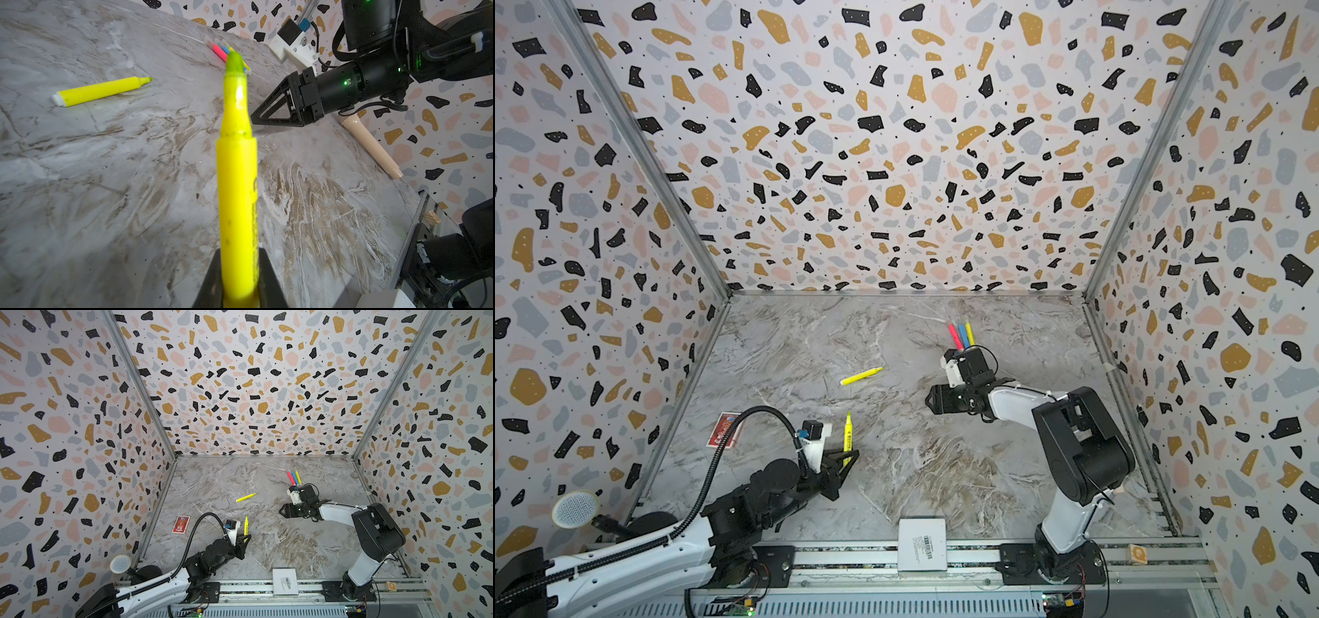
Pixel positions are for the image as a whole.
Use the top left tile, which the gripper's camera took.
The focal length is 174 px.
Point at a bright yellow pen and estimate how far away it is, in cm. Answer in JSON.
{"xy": [237, 171], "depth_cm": 5.5}
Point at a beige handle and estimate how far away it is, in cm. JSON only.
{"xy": [370, 143], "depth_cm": 50.1}
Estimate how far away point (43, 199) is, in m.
0.146
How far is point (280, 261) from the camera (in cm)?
20.9
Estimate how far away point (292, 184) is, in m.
0.295
